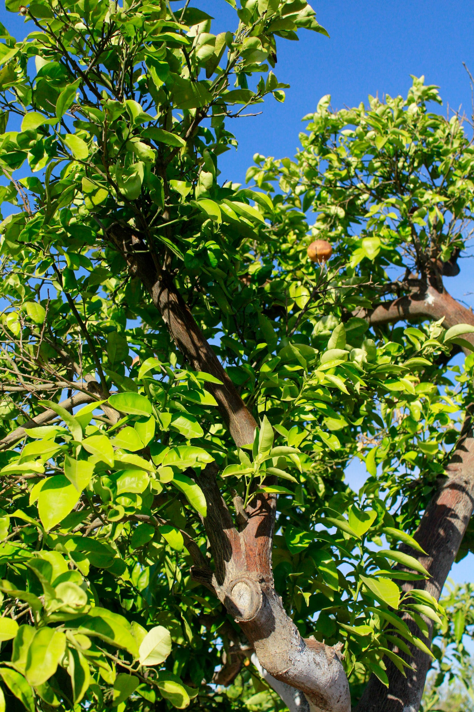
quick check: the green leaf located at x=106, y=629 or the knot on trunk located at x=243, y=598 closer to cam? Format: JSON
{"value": "green leaf"}
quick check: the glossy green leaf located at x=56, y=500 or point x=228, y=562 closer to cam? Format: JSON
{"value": "glossy green leaf located at x=56, y=500"}
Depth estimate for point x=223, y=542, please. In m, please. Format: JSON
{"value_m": 1.069}
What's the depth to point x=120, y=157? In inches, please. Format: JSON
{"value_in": 40.9}
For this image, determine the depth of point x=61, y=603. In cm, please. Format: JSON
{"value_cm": 69.2}
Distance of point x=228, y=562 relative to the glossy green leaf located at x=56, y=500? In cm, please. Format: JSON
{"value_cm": 38.3}
